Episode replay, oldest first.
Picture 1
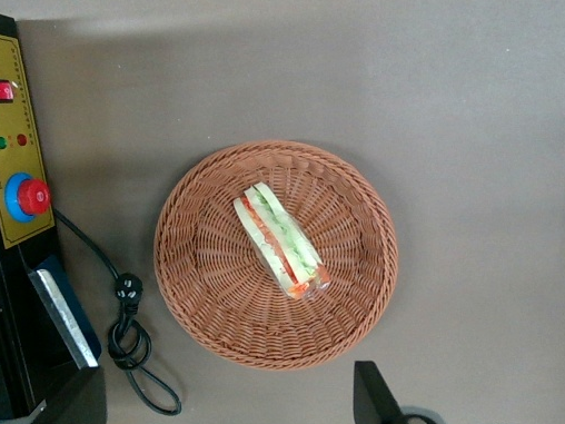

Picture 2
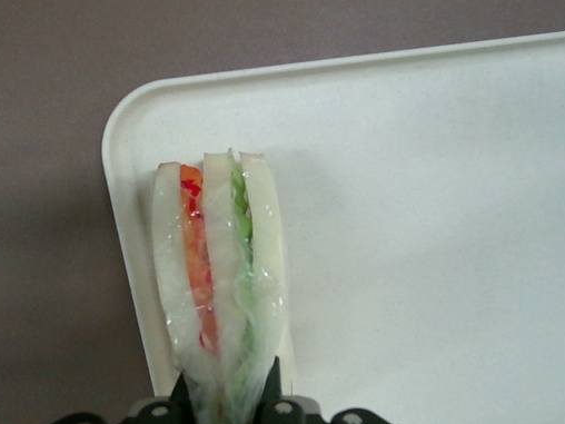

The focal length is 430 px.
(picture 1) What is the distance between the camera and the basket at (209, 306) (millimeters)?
569 mm.

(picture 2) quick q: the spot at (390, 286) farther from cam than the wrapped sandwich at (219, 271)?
Yes.

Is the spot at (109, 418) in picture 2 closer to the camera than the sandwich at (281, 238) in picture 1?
Yes.

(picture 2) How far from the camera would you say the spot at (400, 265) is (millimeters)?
244 mm.

